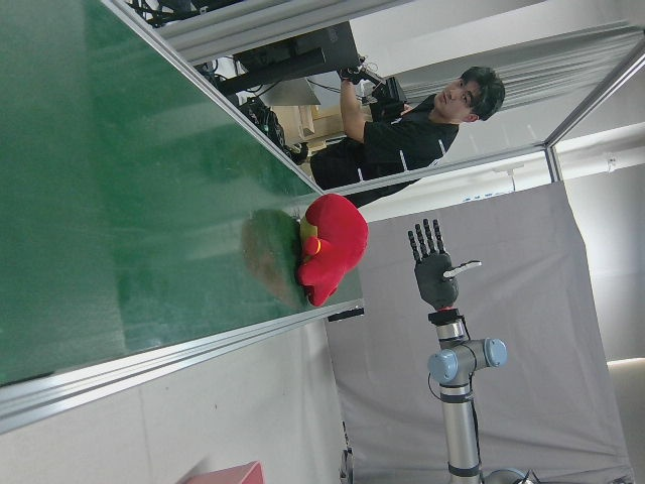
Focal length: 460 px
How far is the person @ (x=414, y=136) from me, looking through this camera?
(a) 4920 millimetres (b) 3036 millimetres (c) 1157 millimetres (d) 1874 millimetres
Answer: (d) 1874 millimetres
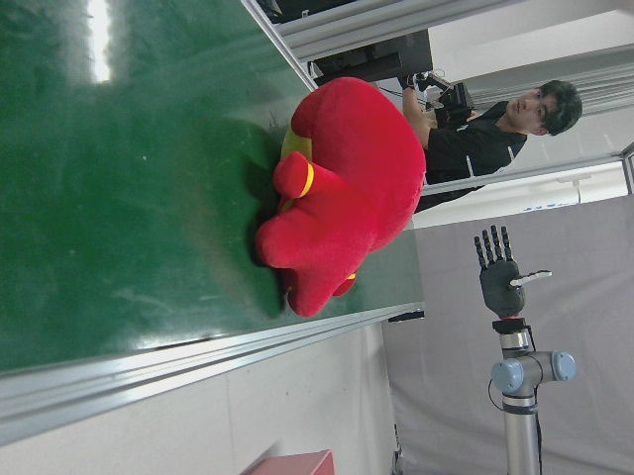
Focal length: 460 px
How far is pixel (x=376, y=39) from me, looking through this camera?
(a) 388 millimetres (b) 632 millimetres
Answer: (b) 632 millimetres
